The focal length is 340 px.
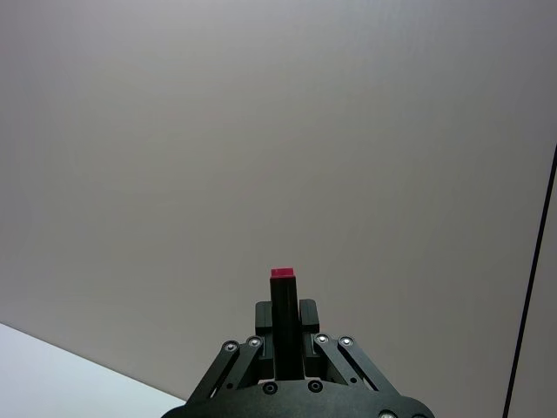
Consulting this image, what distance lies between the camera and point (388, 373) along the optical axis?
38.7 centimetres

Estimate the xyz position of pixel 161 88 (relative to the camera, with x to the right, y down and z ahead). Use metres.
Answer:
(-0.163, -0.172, 0.486)

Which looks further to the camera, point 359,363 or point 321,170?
point 321,170

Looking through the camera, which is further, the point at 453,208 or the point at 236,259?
the point at 236,259

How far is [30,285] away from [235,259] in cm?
37.8

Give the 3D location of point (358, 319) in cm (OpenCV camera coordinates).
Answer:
(9.6, 12.8, 39.9)

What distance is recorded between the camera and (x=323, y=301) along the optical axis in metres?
0.413

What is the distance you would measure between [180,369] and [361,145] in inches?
15.23

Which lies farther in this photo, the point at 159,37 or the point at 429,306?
the point at 159,37

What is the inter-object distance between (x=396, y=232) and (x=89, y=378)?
457mm

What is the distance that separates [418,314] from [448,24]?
12.55 inches

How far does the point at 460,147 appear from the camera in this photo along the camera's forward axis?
365 mm

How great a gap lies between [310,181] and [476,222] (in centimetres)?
18.7

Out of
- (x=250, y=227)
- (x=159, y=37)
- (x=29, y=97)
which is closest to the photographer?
(x=250, y=227)

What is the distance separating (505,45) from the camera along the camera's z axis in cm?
35.1

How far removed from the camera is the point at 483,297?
1.169 feet

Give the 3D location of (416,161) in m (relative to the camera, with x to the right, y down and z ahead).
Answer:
(0.156, -0.053, 0.380)

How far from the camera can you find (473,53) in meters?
0.361

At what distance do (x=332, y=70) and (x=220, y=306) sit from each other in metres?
0.333

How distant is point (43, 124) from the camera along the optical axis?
21.89 inches

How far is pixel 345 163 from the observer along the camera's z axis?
1.332 feet

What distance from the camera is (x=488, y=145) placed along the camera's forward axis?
14.02 inches

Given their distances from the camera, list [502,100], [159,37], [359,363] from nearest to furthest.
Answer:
[359,363] → [502,100] → [159,37]
